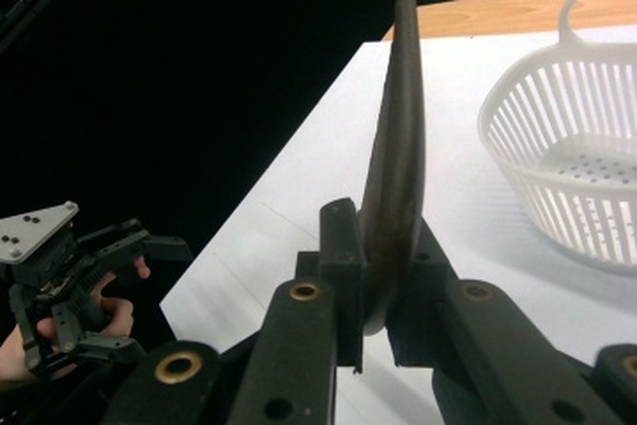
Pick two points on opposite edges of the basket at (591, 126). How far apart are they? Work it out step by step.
Physical size ≈ 12.8 cm
Opposite edges: (591, 43), (591, 259)
Size in the image = 259 - 43 = 216 px
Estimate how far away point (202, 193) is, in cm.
115.4
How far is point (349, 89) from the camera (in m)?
0.546
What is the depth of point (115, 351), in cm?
26.7
